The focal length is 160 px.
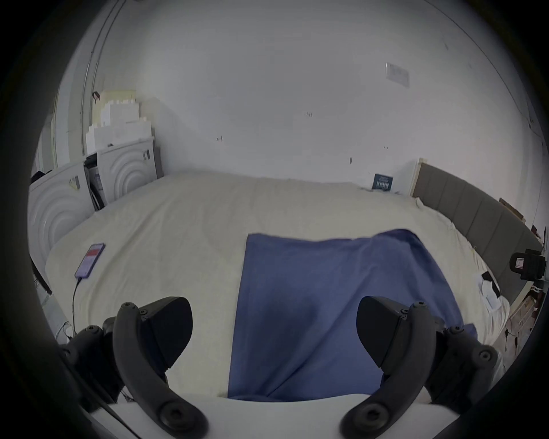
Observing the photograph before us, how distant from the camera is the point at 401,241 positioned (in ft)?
1.468

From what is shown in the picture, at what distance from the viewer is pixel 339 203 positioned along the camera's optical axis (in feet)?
2.466

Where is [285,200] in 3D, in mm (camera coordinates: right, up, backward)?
(48, 91, -737)

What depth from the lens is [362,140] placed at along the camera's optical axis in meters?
0.968

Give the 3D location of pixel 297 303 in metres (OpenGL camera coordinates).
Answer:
(0.046, -0.171, -0.301)

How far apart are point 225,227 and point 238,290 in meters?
0.245

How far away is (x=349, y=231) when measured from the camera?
539 millimetres

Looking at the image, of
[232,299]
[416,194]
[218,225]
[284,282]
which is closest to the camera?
[232,299]

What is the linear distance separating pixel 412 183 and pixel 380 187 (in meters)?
0.308

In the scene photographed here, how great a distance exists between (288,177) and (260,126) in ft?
1.400

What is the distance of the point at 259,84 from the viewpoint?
2.822 feet

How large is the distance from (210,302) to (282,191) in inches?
26.38

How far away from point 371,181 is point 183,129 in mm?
1563

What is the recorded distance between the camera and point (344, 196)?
0.845 m

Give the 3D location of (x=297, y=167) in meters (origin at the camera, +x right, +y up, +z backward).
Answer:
(0.165, 0.384, -1.129)

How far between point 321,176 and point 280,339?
1104mm

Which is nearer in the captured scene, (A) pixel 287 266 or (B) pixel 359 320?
(B) pixel 359 320

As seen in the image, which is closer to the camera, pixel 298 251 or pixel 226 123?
pixel 298 251

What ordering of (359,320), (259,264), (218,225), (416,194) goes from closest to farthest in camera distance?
(359,320) < (259,264) < (218,225) < (416,194)

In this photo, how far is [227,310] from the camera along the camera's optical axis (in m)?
0.276

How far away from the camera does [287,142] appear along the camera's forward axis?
105.4 cm

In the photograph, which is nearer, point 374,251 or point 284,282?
point 284,282

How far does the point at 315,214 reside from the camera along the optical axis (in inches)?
25.00
